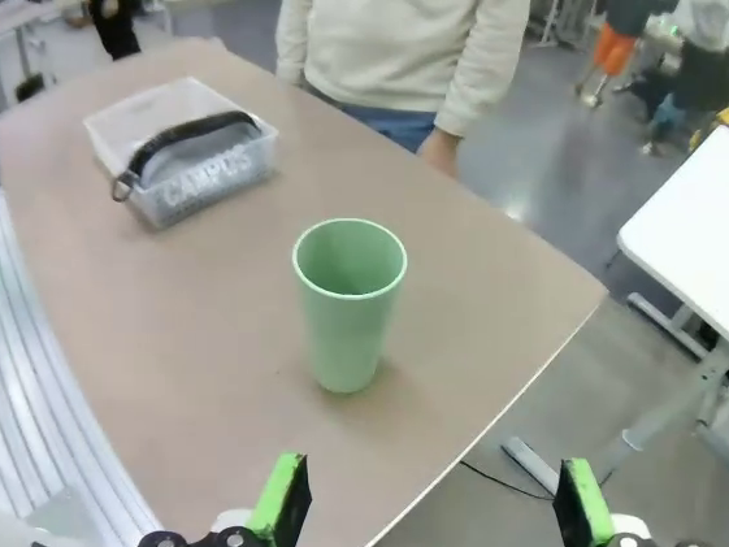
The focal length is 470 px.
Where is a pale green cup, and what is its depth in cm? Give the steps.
Pixel: (350, 260)
Endpoints: (304, 312), (395, 296)
Span in pixels = sqrt((395 - 304)^2 + (312 - 296)^2) = 92 px
Physical span ≈ 7.1 cm
Distance from the camera = focal length * physical span / span in pixels = 470 * 7.1 / 92 = 36.3 cm
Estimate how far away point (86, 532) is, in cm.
32.6
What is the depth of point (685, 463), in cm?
138.8
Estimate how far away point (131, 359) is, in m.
0.439
